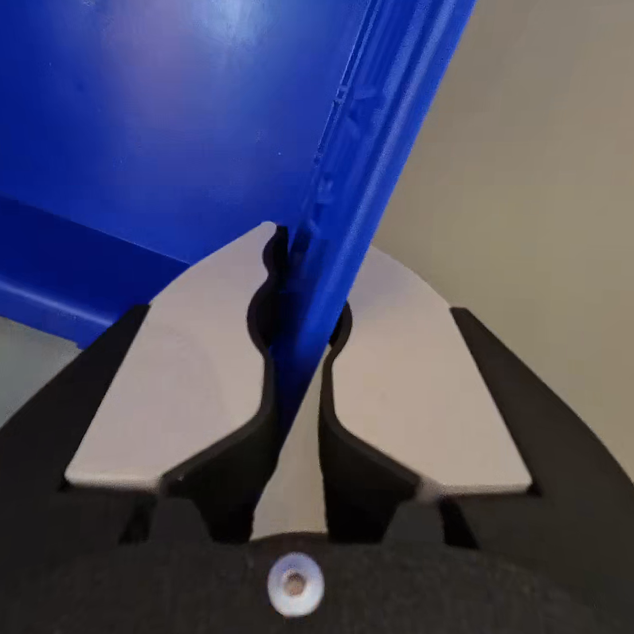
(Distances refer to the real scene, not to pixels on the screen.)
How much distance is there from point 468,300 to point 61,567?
0.712ft

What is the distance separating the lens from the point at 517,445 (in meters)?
0.072

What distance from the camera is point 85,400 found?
0.244 feet

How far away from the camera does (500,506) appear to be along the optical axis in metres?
0.065

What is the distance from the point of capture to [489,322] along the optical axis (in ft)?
0.793

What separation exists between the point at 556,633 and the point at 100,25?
0.631ft

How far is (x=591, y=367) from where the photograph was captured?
0.243m

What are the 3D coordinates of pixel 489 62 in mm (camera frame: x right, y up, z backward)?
(92, 138, -237)

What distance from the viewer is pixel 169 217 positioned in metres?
0.175

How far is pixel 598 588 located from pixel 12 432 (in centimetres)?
8.0

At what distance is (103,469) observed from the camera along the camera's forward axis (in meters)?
0.066

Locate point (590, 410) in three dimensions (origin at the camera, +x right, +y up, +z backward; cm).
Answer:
(13.6, -4.4, -24.4)

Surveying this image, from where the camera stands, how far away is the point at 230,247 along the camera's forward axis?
11.0cm

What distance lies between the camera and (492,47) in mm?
236

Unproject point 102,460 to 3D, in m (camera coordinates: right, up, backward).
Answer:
(-0.031, -0.020, -0.067)
